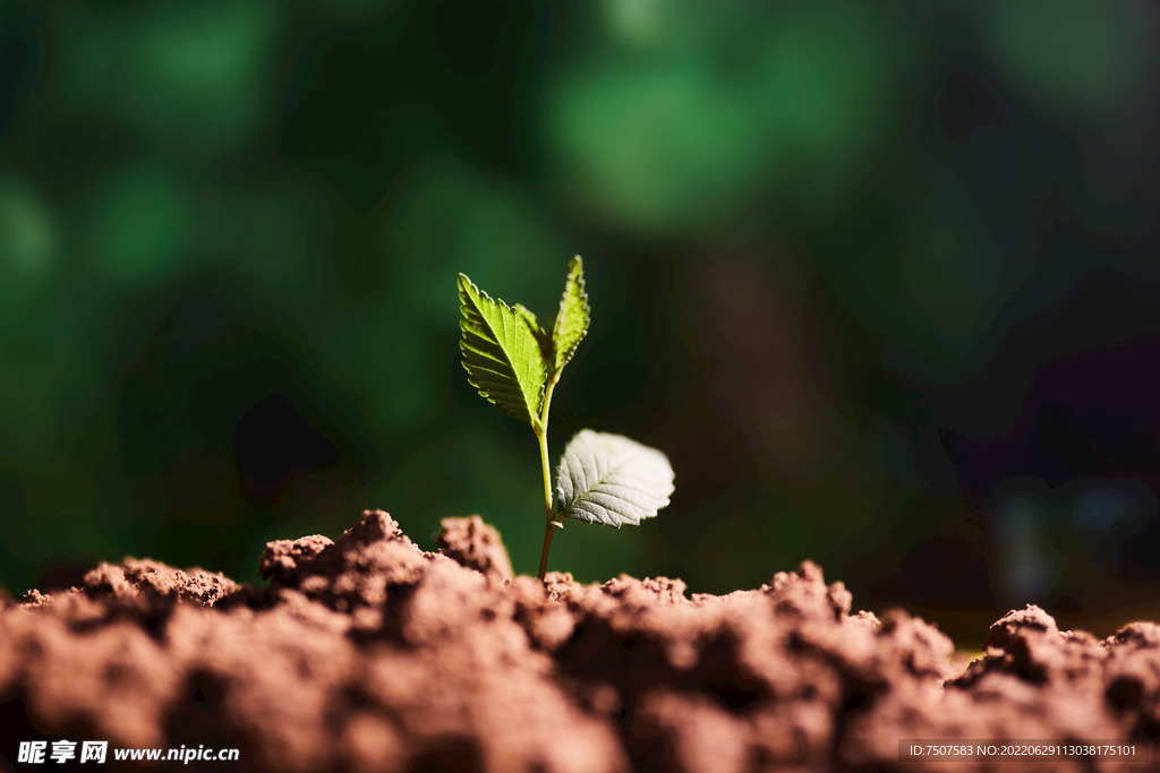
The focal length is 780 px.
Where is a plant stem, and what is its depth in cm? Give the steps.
Position in the image: (547, 473)
Opposite edges: (543, 577), (557, 371)
Apparent size = √((557 - 543)² + (577 - 371)²) = 206 px
Physical size ≈ 4.2 cm
Distance = focal length × physical size / apparent size = 780 × 4.2 / 206 = 15.9 cm
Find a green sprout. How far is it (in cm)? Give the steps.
Position in the image: (527, 398)
Opposite edges: (462, 274), (633, 524)
Apparent size = √((633 - 462)² + (524 - 274)²) = 303 px
Physical size ≈ 6.1 cm
Distance = focal length × physical size / apparent size = 780 × 6.1 / 303 = 15.7 cm
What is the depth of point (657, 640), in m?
0.12
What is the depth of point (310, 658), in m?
0.11
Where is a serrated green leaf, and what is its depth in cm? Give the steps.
Position in the image: (501, 353)
Opposite edges: (462, 274), (535, 426)
Apparent size = √((535 - 462)² + (426 - 274)²) = 169 px
Physical size ≈ 3.3 cm
Distance = focal length × physical size / apparent size = 780 × 3.3 / 169 = 15.2 cm
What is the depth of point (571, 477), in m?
0.16
